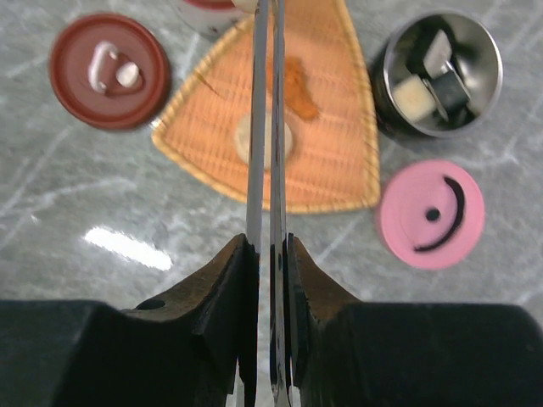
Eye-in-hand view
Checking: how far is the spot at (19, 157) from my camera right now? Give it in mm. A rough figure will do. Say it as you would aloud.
three hundred forty-four millimetres
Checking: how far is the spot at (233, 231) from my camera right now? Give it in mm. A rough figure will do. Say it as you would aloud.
three hundred sixty-nine millimetres
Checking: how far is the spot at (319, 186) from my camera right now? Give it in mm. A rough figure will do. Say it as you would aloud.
three hundred fifty-five millimetres
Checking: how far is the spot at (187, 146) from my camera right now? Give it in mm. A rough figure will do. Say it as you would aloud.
three hundred thirty-two millimetres
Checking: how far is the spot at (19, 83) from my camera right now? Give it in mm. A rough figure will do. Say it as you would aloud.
three hundred forty millimetres
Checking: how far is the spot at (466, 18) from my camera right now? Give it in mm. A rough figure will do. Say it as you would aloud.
three hundred twelve millimetres
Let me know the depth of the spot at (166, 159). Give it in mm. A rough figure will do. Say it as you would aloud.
three hundred fifty-eight millimetres
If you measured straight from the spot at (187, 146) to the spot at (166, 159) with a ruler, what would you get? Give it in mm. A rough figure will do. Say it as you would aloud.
forty-one millimetres
